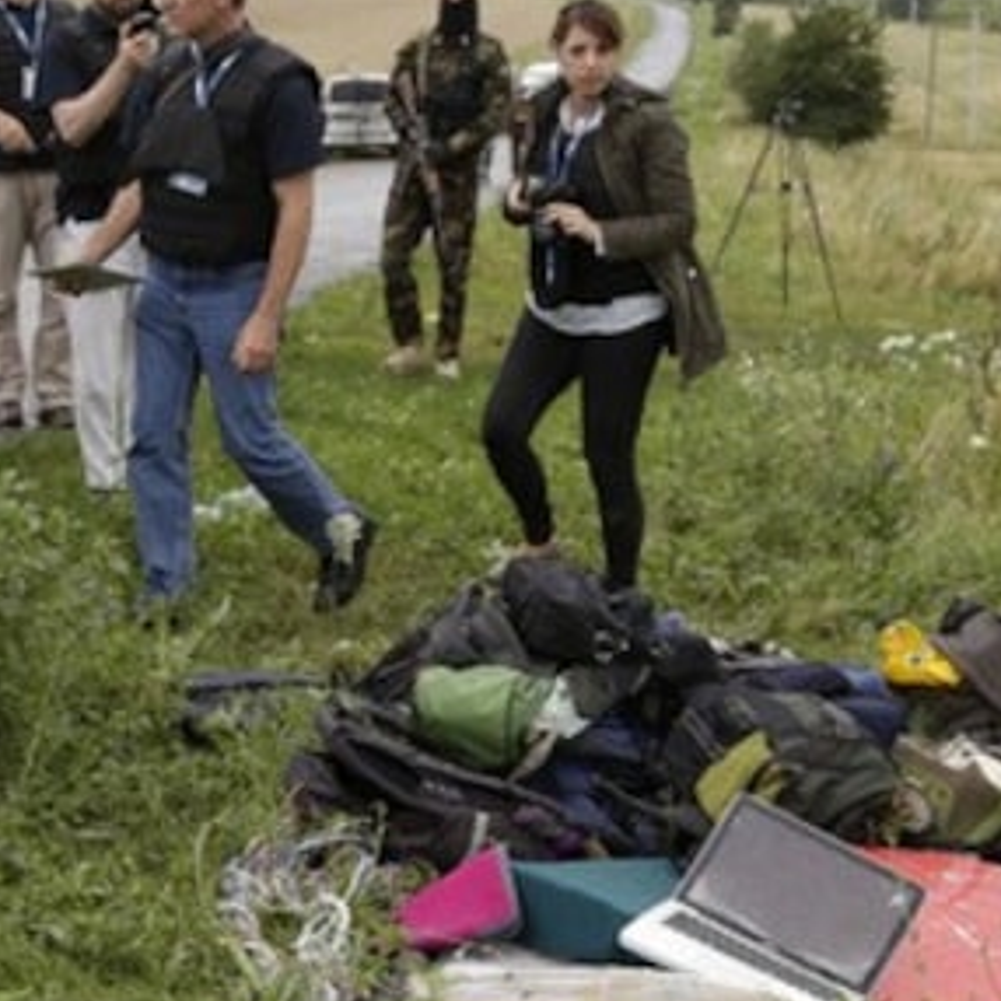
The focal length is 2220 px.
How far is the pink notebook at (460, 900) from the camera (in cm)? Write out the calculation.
Endpoints: (398, 916), (518, 890)
True size ~ 23.8 cm
Size in pixels = sqrt((518 - 398)**2 + (916 - 890)**2) = 123 px
Depth = focal length * true size / size in pixels = 2220 * 23.8 / 123 = 429.6 cm
